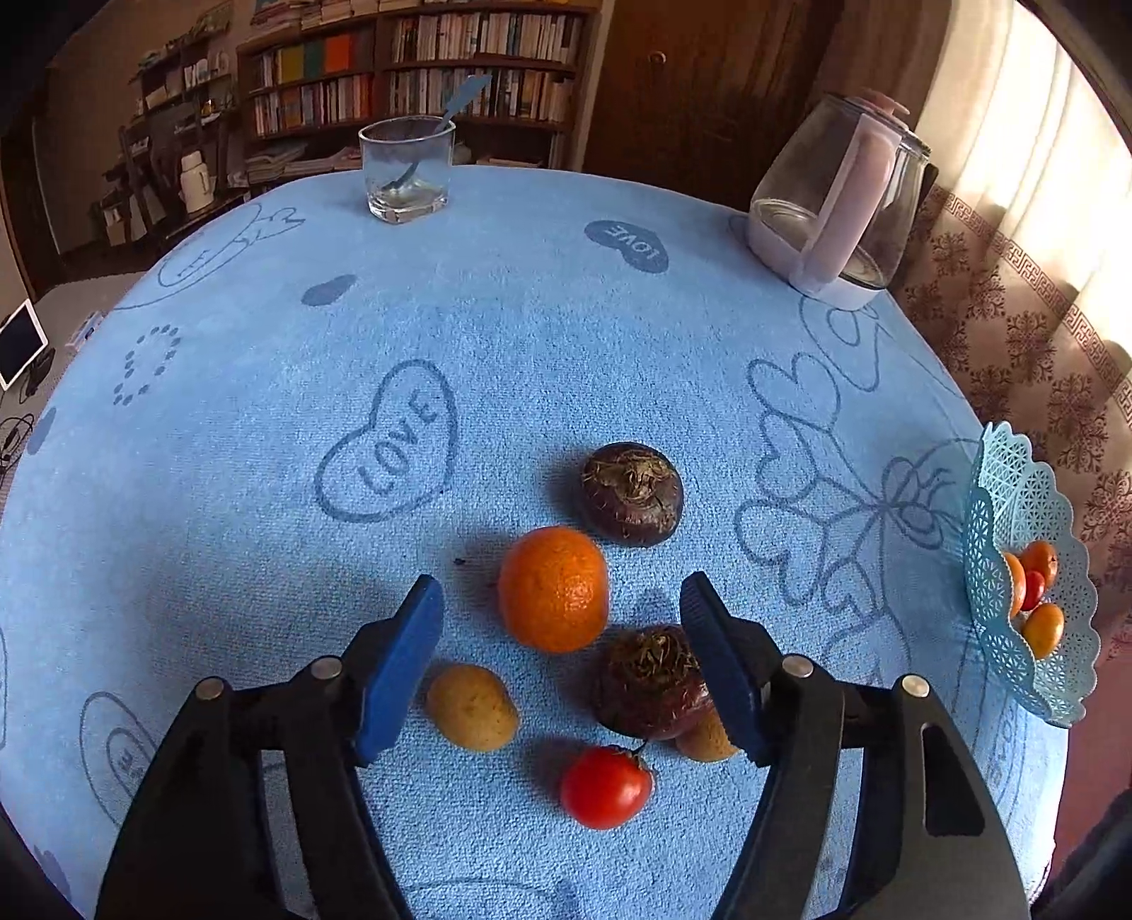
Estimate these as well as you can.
Comparing the real sizes of the dark brown round fruit seen at x=630, y=487 and the cherry tomato seen at x=607, y=784, the larger is the dark brown round fruit.
the depth move for the dark brown round fruit seen at x=630, y=487 to reach the cherry tomato seen at x=607, y=784, relative to the camera, is closer
Toward the dark brown round fruit seen at x=630, y=487, the cherry tomato seen at x=607, y=784 must move in the image in this vertical direction: up.
To get the dark brown round fruit seen at x=630, y=487 to the position of the tangerine seen at x=552, y=586, move it in camera terms 2.7 cm left, 2.6 cm down and 3.4 cm back.
